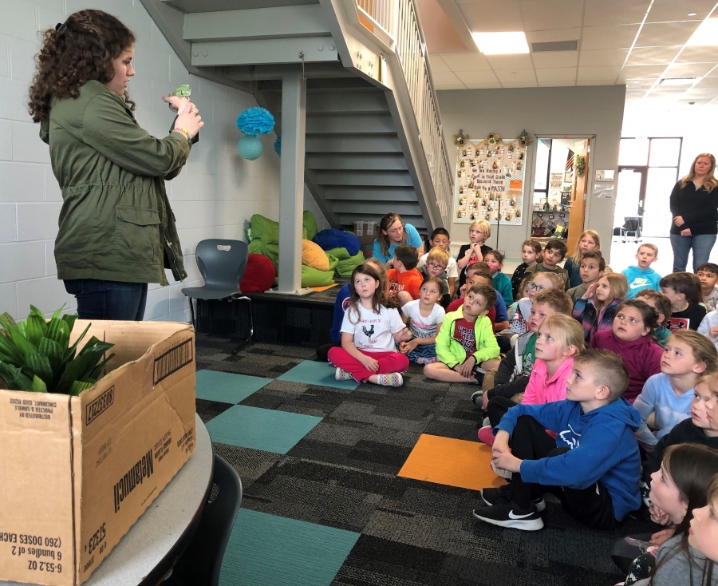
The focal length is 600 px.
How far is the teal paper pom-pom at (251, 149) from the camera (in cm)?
490.2
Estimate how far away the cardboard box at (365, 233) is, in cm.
683.2
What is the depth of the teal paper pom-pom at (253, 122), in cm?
480.9
